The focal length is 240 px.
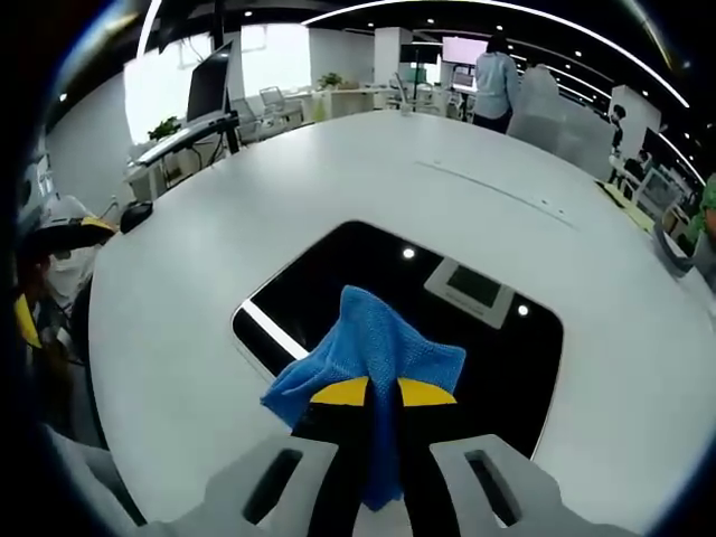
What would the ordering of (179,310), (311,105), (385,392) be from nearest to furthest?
(385,392), (179,310), (311,105)

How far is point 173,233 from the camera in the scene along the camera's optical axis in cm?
25.8

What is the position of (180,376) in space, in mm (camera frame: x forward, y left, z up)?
(126, 150, -81)

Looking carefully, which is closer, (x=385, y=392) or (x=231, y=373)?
(x=385, y=392)

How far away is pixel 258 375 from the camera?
136 millimetres

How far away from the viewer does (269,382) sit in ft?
0.44

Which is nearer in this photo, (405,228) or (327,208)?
(405,228)

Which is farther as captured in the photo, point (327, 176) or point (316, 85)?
point (316, 85)

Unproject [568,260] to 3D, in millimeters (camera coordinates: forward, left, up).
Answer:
(212, -239, 16)

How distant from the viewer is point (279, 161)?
16.08 inches

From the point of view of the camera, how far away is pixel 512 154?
1.590 ft

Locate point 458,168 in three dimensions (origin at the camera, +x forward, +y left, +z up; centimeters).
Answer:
(37.1, -15.4, 18.7)

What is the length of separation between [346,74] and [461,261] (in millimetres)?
6241

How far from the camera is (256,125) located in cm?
211.4

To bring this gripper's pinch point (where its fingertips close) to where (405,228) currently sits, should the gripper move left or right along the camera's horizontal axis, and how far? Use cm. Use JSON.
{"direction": "right", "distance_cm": 2.4}

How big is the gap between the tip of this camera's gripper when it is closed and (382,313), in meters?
0.03

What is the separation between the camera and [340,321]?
0.14 metres

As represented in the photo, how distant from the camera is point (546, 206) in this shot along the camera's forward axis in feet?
0.98

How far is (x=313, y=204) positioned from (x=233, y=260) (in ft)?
0.40

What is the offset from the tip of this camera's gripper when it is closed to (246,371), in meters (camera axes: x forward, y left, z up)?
(0.009, 0.098, -0.013)

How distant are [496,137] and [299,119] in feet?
13.41

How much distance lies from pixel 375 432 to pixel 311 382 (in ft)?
0.13

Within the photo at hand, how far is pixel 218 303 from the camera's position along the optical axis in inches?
6.91

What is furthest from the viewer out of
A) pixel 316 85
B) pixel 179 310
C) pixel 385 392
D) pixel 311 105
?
pixel 316 85

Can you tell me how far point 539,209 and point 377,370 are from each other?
1.132 ft

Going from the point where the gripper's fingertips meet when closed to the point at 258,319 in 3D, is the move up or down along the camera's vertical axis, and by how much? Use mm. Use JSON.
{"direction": "up", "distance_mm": 20}

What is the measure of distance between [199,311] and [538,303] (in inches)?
11.80
